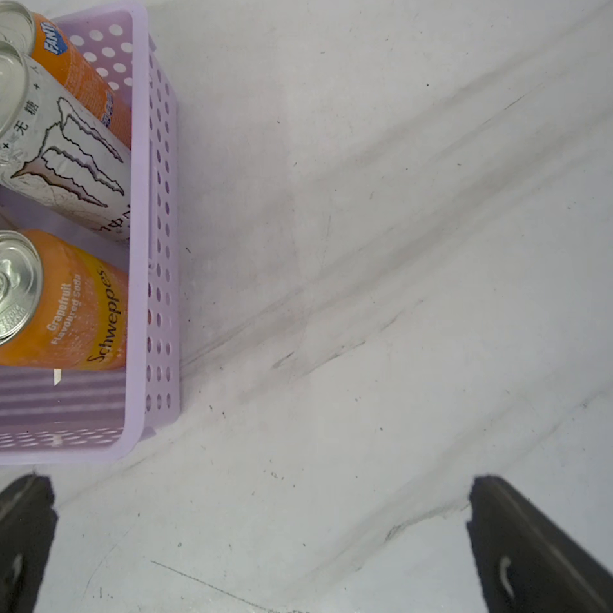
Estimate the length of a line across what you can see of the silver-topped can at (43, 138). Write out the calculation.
True size ≈ 5.2 cm
Edges: (14, 189), (70, 94)
Apparent size = √((70 − 14)² + (189 − 94)²) = 110 px
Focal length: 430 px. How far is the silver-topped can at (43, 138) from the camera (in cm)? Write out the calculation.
Distance from the camera = focal length × true size / apparent size = 430 × 5.2 / 110 = 20.3 cm
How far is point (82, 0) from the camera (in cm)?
40.8
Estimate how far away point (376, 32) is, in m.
0.324
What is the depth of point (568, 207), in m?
0.265
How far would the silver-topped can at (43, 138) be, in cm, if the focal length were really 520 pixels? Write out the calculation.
Distance from the camera = focal length × true size / apparent size = 520 × 5.2 / 110 = 24.6 cm
